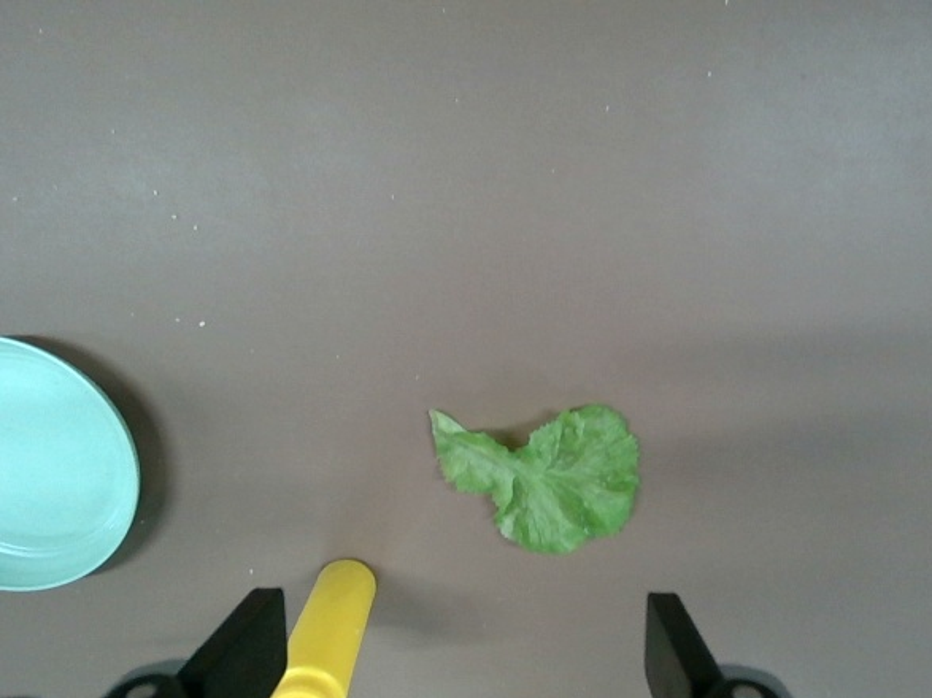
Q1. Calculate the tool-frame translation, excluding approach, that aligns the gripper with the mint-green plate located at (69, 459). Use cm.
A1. left by 32.5, then down by 3.3

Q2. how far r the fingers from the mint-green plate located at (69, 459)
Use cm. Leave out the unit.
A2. 44.6

